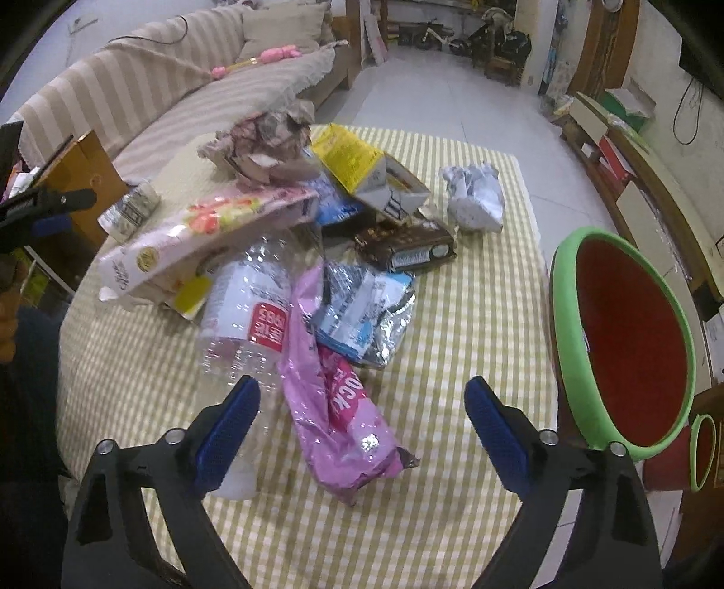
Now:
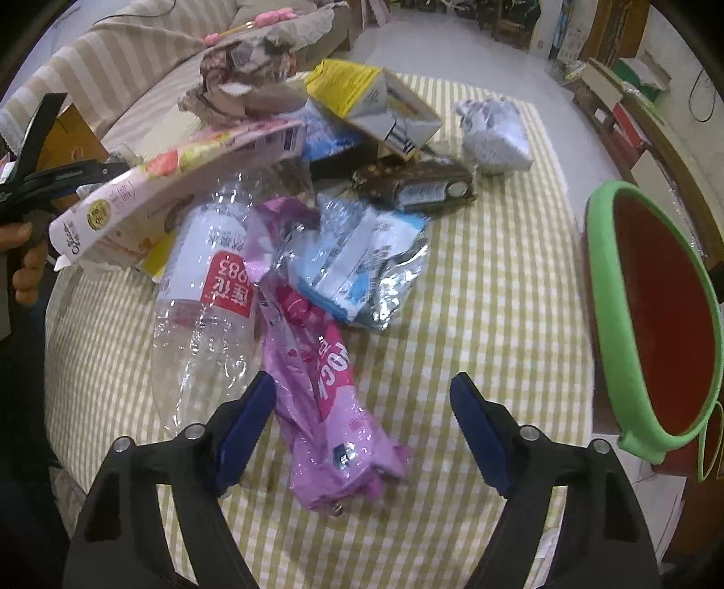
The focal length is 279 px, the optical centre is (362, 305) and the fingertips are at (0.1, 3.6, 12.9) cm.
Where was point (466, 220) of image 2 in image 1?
[448, 274]
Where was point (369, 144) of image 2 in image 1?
[370, 213]
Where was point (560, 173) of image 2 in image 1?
[534, 224]
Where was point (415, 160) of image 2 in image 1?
[407, 225]
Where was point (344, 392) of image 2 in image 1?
[365, 403]
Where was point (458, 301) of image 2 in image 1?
[439, 341]
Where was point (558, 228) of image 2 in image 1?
[528, 276]
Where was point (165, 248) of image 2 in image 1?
[198, 291]
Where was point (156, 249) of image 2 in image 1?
[185, 289]
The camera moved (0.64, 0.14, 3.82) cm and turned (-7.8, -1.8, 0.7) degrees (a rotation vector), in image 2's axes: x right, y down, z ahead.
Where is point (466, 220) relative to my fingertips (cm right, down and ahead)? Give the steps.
Same point in image 1: (448, 274)
Lens distortion: too large to triangulate
Depth by eye ≈ 16.4 cm
Right of the camera ≈ 6.7 cm
Down from the camera ≈ -5.4 cm
From the fingertips = (right, down, depth) - fingertips = (6.7, -5.4, 16.4) - (0.1, 3.6, 12.9) = (6.6, -9.0, 3.5) cm
Would the fingertips close on that exact spot? no
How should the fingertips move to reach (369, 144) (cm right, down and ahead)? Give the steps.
Same point in image 1: (370, 213)
Lens distortion: too large to triangulate
Depth by eye ≈ 14.2 cm
Right of the camera ≈ 0.4 cm
Down from the camera ≈ -9.3 cm
From the fingertips = (right, down, depth) - fingertips = (0.4, -9.3, 14.2) - (0.1, 3.6, 12.9) = (0.3, -12.9, 1.3) cm
Would the fingertips close on that exact spot? no
